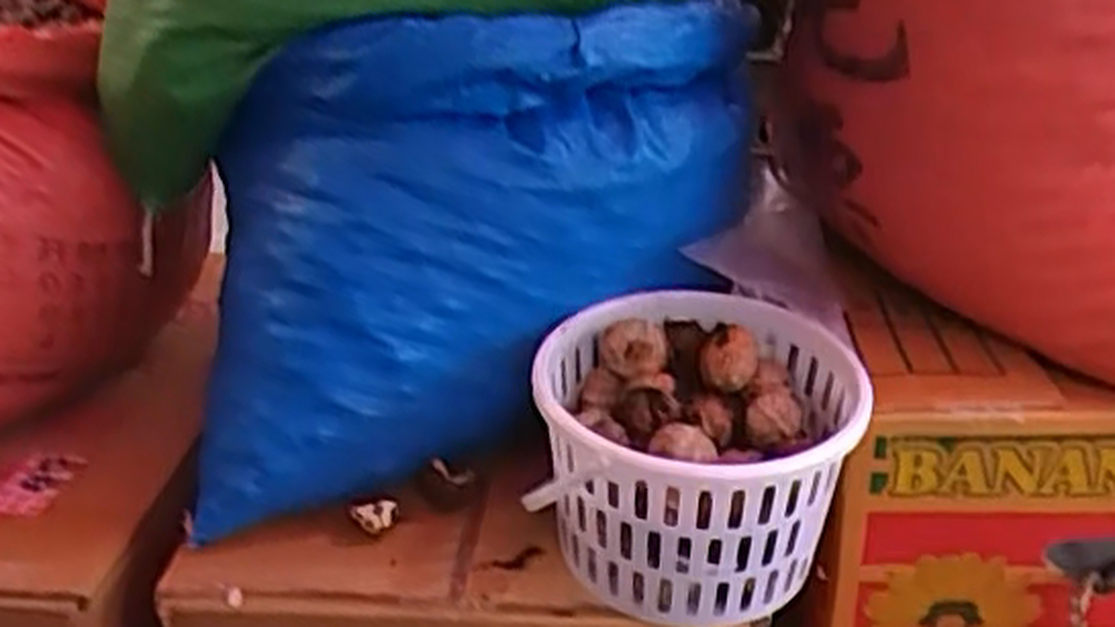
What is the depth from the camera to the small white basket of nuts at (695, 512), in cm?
65.7
